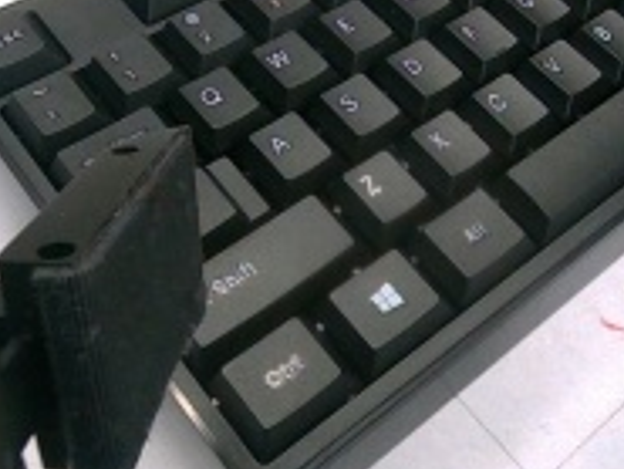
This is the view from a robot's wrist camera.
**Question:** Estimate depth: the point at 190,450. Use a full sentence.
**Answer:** The range from the camera to the point at 190,450 is 14.0 cm.

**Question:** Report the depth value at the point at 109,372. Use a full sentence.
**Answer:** From the lens, the point at 109,372 is about 8.1 cm away.

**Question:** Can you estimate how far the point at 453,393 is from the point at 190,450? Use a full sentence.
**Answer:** Taking depth into account, the point at 190,450 and the point at 453,393 are 5.3 cm apart.

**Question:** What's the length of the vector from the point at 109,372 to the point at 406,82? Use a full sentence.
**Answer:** Taking depth into account, the point at 109,372 and the point at 406,82 are 10.5 cm apart.

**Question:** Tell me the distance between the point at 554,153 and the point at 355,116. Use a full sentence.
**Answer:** The straight-line distance between the point at 554,153 and the point at 355,116 is 4.4 cm.

